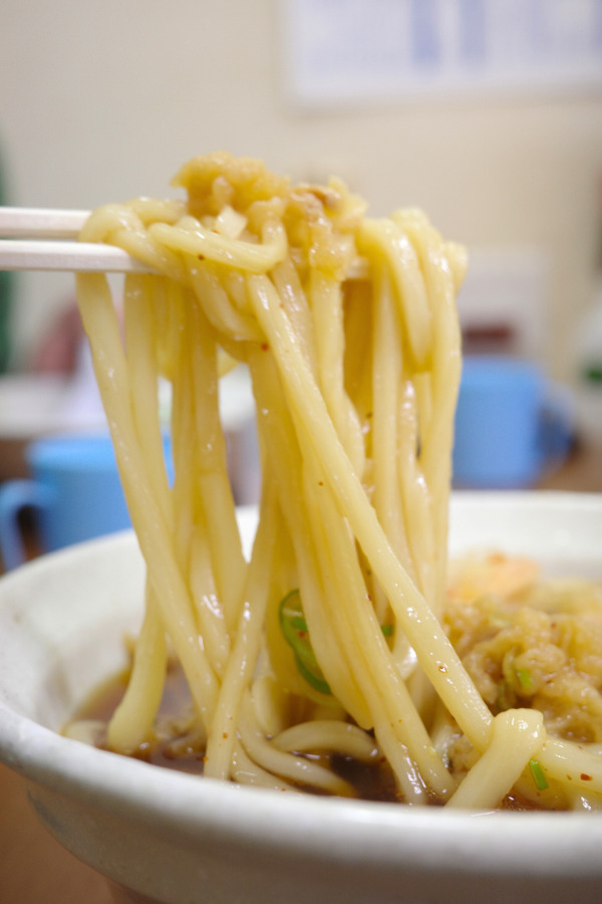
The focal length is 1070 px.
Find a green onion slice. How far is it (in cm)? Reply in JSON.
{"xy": [301, 641], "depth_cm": 28.0}
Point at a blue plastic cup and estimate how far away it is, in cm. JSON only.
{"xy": [508, 424], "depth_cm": 61.8}
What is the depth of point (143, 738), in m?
0.28
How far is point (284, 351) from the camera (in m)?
0.26
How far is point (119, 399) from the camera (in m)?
0.27
